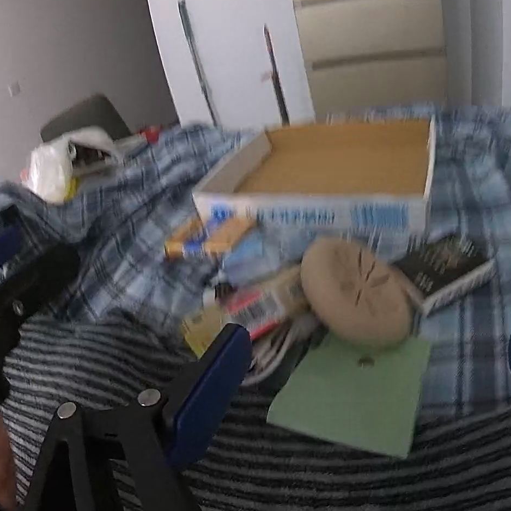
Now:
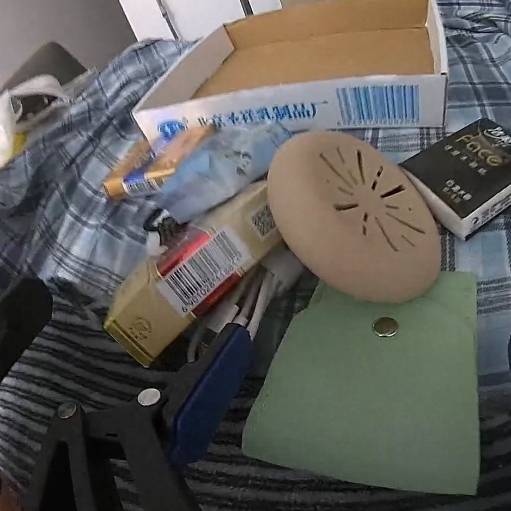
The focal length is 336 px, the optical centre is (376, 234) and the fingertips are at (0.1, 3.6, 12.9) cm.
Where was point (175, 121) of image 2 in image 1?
[226, 208]
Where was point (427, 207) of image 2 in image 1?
[403, 293]
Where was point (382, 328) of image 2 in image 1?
[363, 364]
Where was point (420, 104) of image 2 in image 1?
[409, 218]
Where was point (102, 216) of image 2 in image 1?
[159, 270]
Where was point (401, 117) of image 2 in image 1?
[395, 227]
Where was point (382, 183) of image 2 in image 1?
[373, 275]
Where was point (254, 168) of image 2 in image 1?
[290, 255]
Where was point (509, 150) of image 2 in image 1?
[464, 258]
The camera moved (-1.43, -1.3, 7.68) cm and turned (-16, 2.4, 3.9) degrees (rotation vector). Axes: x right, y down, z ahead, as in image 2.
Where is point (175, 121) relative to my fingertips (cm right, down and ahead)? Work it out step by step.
Match in image 1: (226, 208)
Lens distortion: too large to triangulate
Depth by eye ≈ 20.6 cm
Right of the camera ≈ -15.0 cm
Down from the camera ≈ -8.4 cm
Offset = (right, down, depth) - fingertips = (-15.0, -8.4, 20.6) - (0.1, 3.6, 12.9) = (-15.1, -12.0, 7.7) cm
Is that point where the fingertips would close? no
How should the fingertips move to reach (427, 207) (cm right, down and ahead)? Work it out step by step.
Match in image 1: (403, 293)
Lens distortion: small
With the camera's turn undone = (403, 293) rotated by (16, -2.4, -3.9) degrees = (389, 197)
Shift in x = 389 - 427 = -38 px
Pixels from centre = 389 - 376 = 13 px
Depth = (focal length · move right - pixels from centre · move ahead) / shift = (336 · (-1.43) - 13 · 7.68) / (-38) = (-480.48 - 99.84) / (-38) = -580.32 / (-38) = 15.3 cm
Right of the camera = (x - centre x) · depth / focal length = (427 - 376) · 15.3 / 336 = 2.3 cm
Down from the camera = (y - centre y) · depth / focal length = (207 - 234) · 15.3 / 336 = -1.2 cm
Offset = (right, down, depth) - fingertips = (2.3, -1.2, 15.3) - (0.1, 3.6, 12.9) = (2.2, -4.8, 2.4) cm
Is that point where the fingertips would close? no
